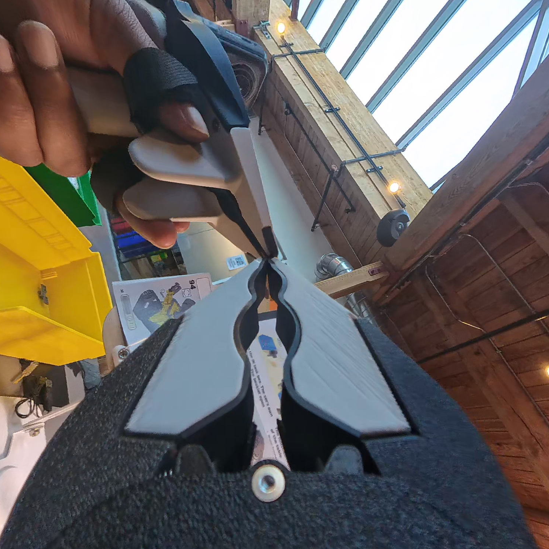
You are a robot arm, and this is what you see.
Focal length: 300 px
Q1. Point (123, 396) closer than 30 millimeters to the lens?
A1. no

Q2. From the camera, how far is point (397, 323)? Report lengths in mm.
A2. 4146 millimeters

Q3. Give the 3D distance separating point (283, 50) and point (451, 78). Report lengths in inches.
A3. 101.8 inches

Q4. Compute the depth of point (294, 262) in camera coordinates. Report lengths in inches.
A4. 181.7 inches

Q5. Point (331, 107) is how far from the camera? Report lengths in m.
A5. 4.309 meters

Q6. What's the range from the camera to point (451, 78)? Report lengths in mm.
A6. 3842 millimeters

